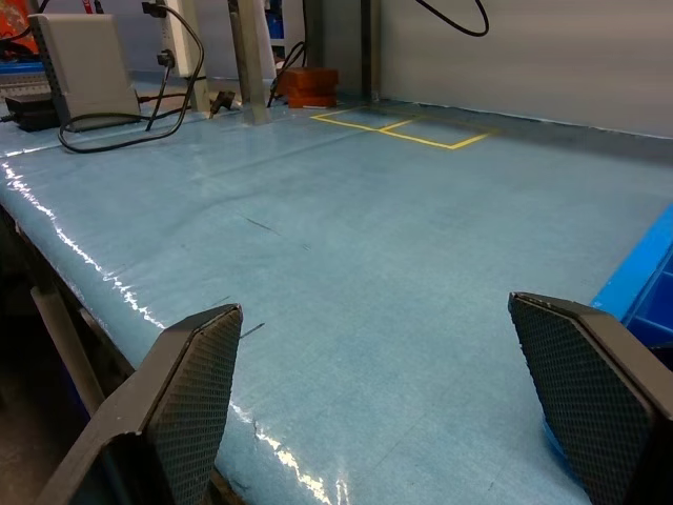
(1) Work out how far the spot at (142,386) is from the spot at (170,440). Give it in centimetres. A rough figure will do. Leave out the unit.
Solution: 1
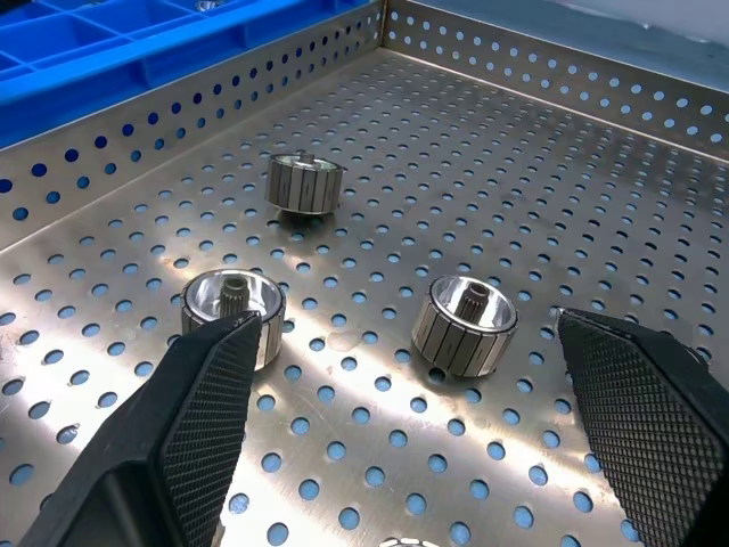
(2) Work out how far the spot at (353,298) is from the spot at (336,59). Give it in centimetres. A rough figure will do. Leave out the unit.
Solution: 27
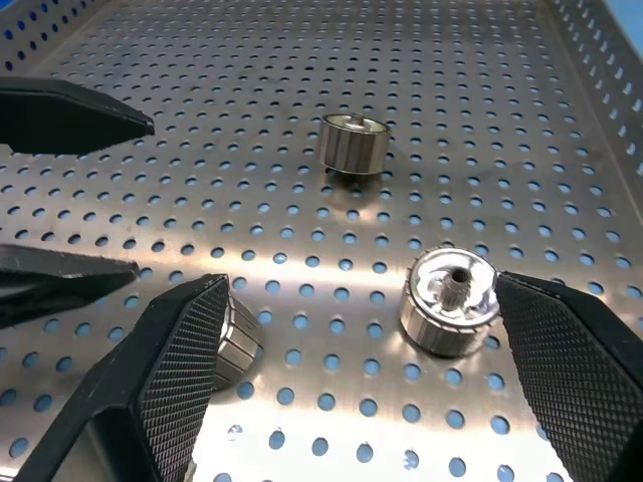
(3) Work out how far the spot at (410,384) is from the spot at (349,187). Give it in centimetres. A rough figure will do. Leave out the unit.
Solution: 12
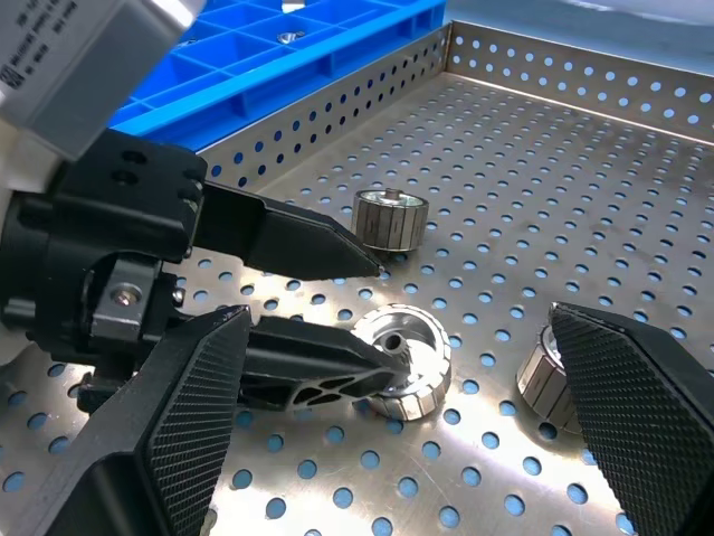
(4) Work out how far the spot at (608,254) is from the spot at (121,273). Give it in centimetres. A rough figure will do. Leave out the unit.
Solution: 25
